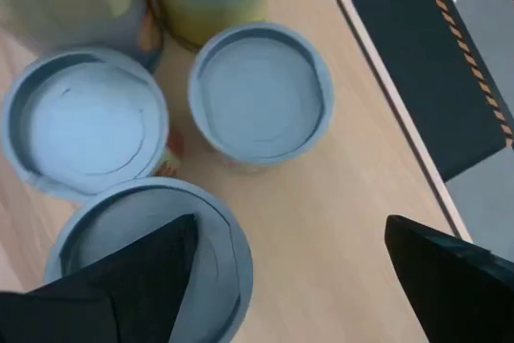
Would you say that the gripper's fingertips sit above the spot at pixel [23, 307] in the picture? Yes.
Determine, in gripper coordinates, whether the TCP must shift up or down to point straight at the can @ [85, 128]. Up.
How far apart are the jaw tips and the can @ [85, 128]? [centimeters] 9.6 cm.
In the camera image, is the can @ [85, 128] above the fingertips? Yes.
